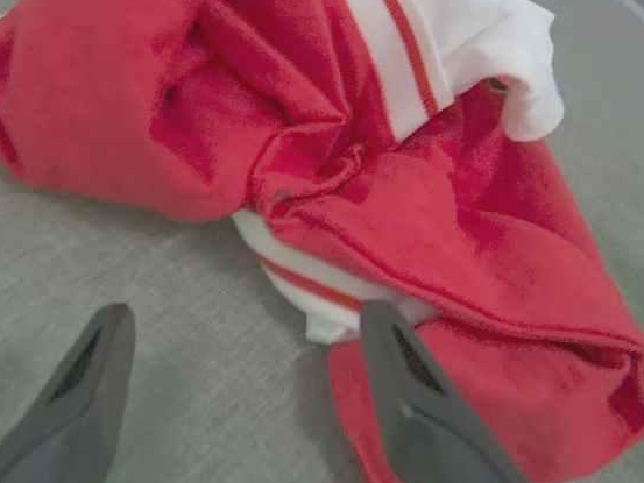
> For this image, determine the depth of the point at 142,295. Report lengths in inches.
approx. 6.0 inches
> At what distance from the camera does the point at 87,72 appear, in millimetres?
approx. 138 millimetres
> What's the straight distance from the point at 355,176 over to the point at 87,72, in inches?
approx. 3.2 inches
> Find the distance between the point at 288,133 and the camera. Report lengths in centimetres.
approx. 16.4 centimetres
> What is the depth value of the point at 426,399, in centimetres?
approx. 8.2 centimetres
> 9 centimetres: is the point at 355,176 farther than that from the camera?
yes
